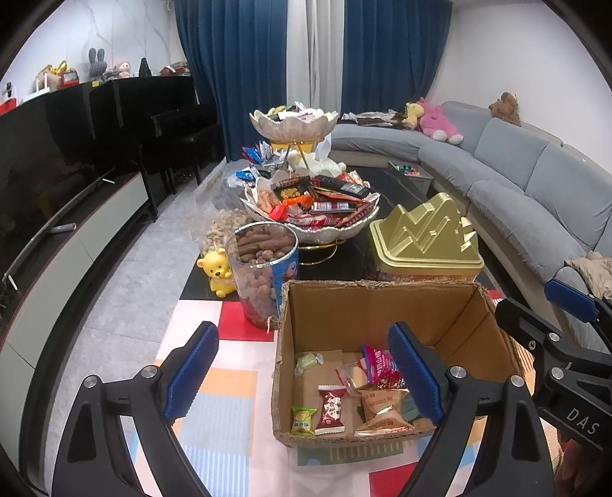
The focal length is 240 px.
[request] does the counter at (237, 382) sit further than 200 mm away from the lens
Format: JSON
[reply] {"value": true}
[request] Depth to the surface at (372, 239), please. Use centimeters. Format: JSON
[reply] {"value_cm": 37.8}
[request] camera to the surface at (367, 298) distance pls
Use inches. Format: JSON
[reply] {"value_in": 9.5}
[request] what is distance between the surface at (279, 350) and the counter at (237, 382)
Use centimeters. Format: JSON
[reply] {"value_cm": 17.3}
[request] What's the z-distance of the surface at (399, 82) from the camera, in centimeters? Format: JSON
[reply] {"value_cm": 185.2}
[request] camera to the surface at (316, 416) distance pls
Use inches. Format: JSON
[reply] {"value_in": 9.6}
